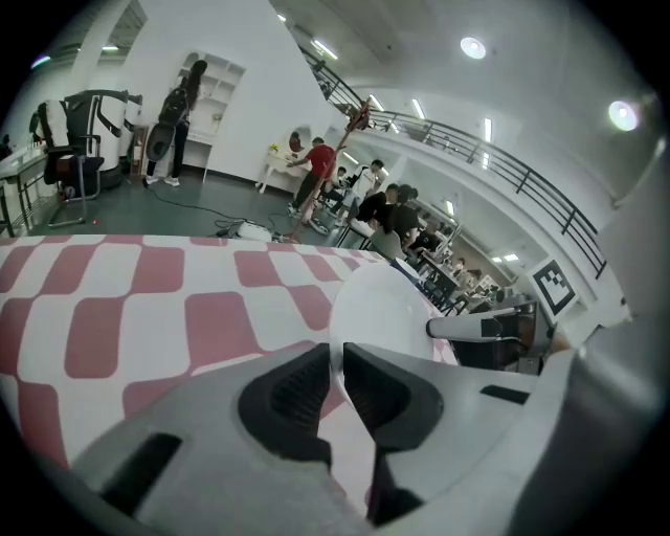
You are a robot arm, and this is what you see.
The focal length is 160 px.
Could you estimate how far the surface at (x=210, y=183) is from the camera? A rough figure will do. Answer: Somewhere near 77 inches.
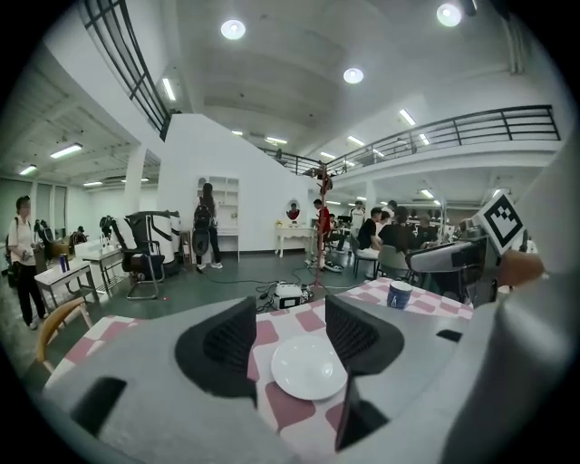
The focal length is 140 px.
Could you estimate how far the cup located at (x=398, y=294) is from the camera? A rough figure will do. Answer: Somewhere near 13 inches.
